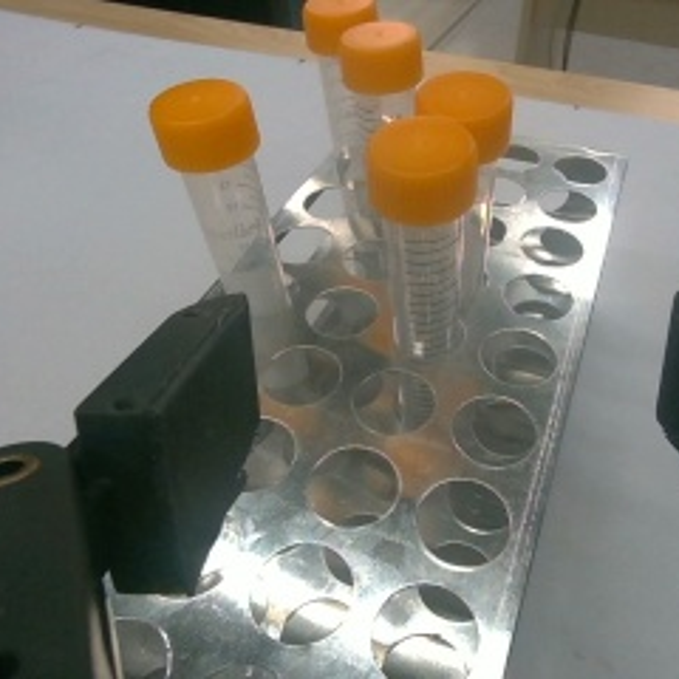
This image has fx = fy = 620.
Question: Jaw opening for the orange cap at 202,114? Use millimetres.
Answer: About 20 millimetres.

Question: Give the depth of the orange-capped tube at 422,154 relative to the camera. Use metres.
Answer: About 0.110 metres.

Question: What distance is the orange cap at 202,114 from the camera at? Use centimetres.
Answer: About 12.1 centimetres.

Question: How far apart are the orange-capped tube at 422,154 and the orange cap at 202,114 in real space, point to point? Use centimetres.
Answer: About 4.6 centimetres.

